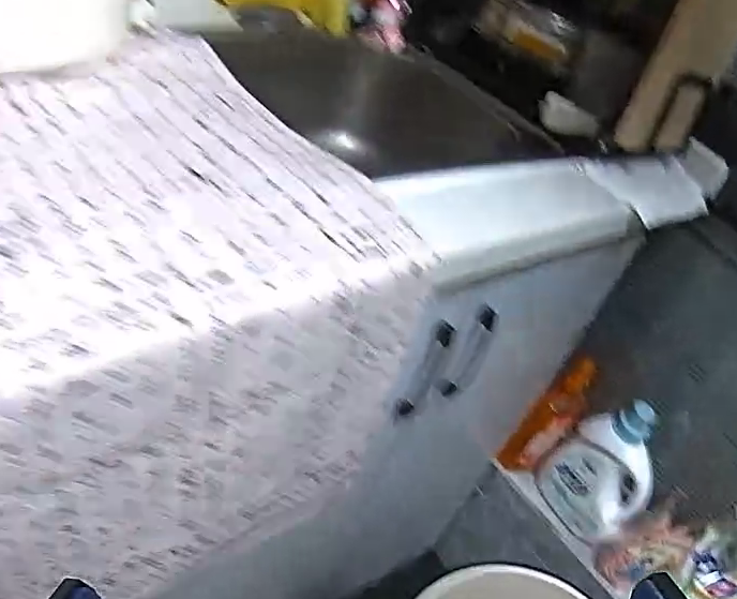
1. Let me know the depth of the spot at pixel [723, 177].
Approximately 78.5 centimeters.
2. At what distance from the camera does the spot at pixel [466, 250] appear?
That's 49.4 centimeters.
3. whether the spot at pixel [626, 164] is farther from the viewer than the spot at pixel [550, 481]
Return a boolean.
false
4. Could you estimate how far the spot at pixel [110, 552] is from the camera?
The camera is 41.5 centimeters from the spot at pixel [110, 552].
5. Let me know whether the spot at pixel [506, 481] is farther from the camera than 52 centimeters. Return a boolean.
true
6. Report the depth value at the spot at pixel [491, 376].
I'd say 75.3 centimeters.
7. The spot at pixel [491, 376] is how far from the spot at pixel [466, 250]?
Around 29.6 centimeters.
